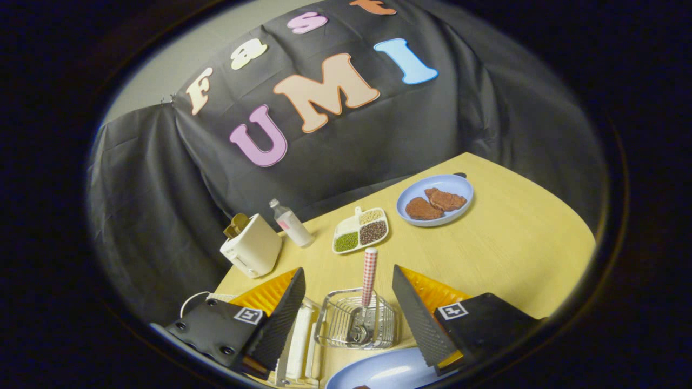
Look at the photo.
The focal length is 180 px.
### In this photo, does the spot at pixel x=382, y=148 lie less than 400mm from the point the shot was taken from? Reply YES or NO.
NO

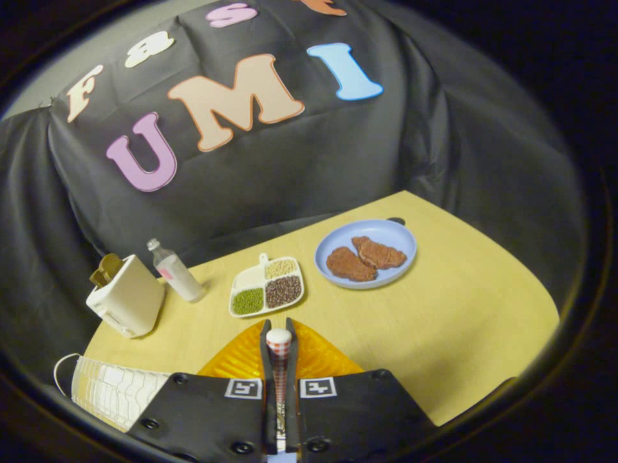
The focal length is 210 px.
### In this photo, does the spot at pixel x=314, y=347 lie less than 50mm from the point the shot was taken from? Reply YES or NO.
NO

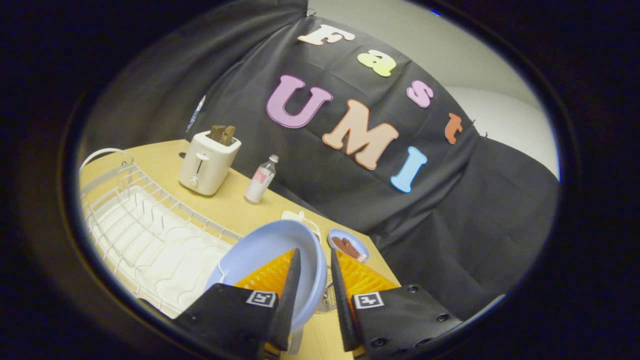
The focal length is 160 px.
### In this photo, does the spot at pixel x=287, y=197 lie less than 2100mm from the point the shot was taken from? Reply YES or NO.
YES

